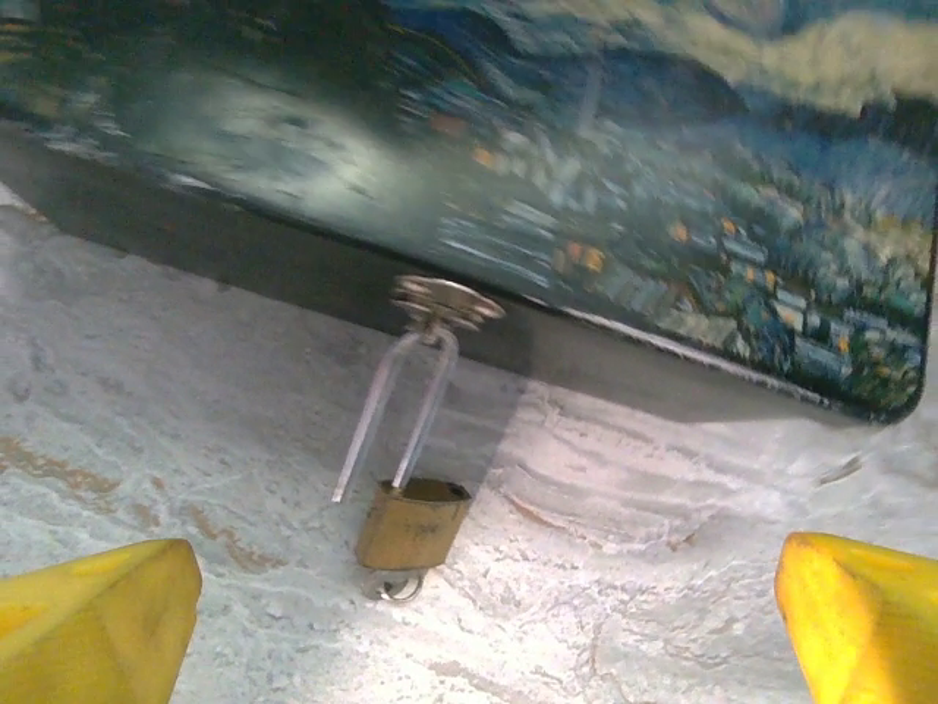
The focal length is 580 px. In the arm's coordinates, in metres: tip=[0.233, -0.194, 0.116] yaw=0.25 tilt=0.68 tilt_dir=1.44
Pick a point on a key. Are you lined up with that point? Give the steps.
Key: at (393, 588)
Where the gripper would land, going straight down: (408, 520)
Error right in the image ≈ -0.001 m
Error up in the image ≈ -0.024 m
Image right, in the arm's axes = (cos(yaw), sin(yaw)) = (cos(0.25), sin(0.25)) = (0.969, 0.247)
Image up, in the arm's axes = (-sin(yaw), cos(yaw)) = (-0.247, 0.969)
Move = error right × image right + error up × image up = -0.001 × (0.969, 0.247) + (-0.024) × (-0.247, 0.969) = (0.005, -0.024) m
Goal = tip + move = (0.233, -0.194) + (0.005, -0.024) = (0.238, -0.218) m
Length of the move = √(0.005² + (-0.024)²) = 0.025 m
Lined up (within 0.02 m)? 0.025 ≥ 0.02, so no
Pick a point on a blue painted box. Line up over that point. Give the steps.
Blue painted box: at (616, 192)
Where the gripper would land, going straight down: (408, 520)
Error right in the image ≈ 0.035 m
Error up in the image ≈ 0.076 m
Image right, in the arm's axes = (cos(yaw), sin(yaw)) = (cos(0.25), sin(0.25)) = (0.969, 0.247)
Image up, in the arm's axes = (-sin(yaw), cos(yaw)) = (-0.247, 0.969)
Move = error right × image right + error up × image up = 0.035 × (0.969, 0.247) + 0.076 × (-0.247, 0.969) = (0.015, 0.082) m
Goal = tip + move = (0.233, -0.194) + (0.015, 0.082) = (0.248, -0.112) m
Length of the move = √(0.015² + 0.082²) = 0.083 m
Lined up before the move (within 0.02 m)? 0.083 ≥ 0.02, so no
